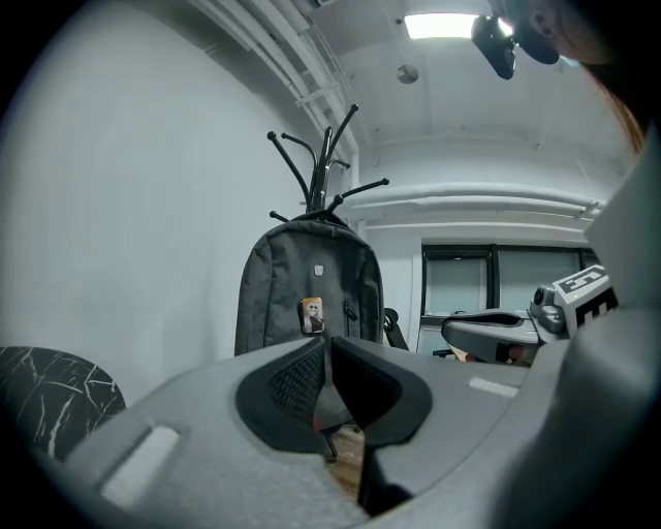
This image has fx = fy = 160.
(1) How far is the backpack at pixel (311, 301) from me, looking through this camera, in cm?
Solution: 30.1 centimetres or so.
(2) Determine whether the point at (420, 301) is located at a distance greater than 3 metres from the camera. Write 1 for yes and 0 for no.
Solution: 0
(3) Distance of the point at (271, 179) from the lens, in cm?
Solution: It's roughly 113.4 centimetres from the lens.
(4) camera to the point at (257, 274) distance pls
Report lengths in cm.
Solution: The depth is 25.2 centimetres.
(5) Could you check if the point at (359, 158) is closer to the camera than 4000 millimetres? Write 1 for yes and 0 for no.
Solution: 1
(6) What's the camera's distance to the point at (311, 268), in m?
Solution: Around 0.325 metres.
